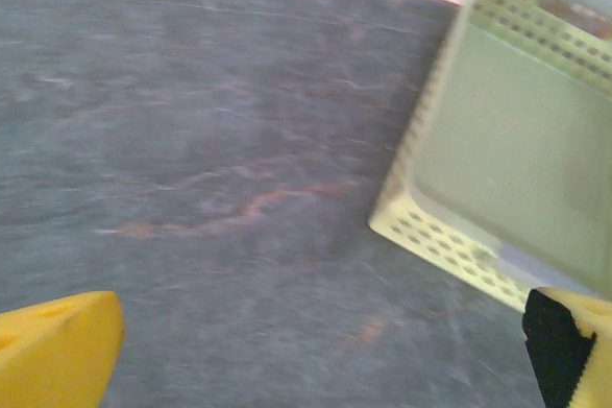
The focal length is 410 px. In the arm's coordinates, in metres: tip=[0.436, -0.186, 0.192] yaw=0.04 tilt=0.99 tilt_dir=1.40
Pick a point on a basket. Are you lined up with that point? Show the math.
Basket: at (529, 146)
Spot straight below the gripper: (233, 355)
Offset right in the image ≈ 0.243 m
Offset up in the image ≈ 0.170 m
Image right, in the arm's axes = (cos(yaw), sin(yaw)) = (cos(0.04), sin(0.04)) = (0.999, 0.040)
Image up, in the arm's axes = (-sin(yaw), cos(yaw)) = (-0.040, 0.999)
Move = offset right * image right + offset up * image up = 0.243 * (0.999, 0.040) + 0.170 * (-0.040, 0.999) = (0.236, 0.180) m
Target = tip + move = (0.436, -0.186) + (0.236, 0.180) = (0.672, -0.006) m
Distance to move = sqrt(0.236^2 + 0.180^2) = 0.297 m
Lined up (within 0.02 m)? 0.297 >= 0.02, so no
